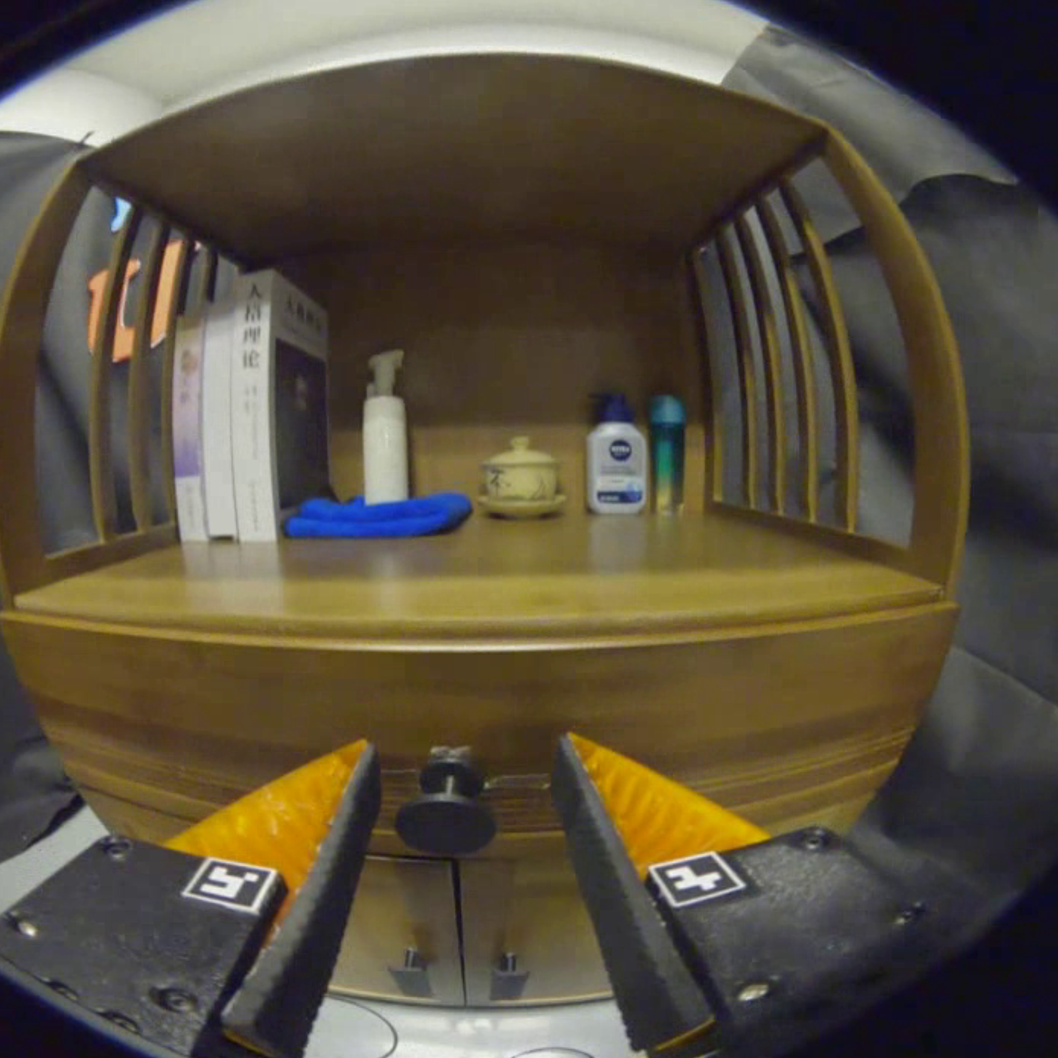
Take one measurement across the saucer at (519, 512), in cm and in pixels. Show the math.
Physical size ≈ 8.0 cm
Opposite edges: (478, 506), (564, 506)
Size in the image = 564 − 478 = 86 px
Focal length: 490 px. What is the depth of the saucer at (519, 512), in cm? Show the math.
Depth = focal length × physical size / size in the image = 490 × 8.0 / 86 = 45.6 cm
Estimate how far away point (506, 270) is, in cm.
46.1
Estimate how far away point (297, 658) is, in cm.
17.9
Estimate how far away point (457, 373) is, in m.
0.493
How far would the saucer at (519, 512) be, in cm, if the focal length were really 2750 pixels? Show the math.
Depth = focal length × physical size / size in the image = 2750 × 8.0 / 86 = 255.8 cm
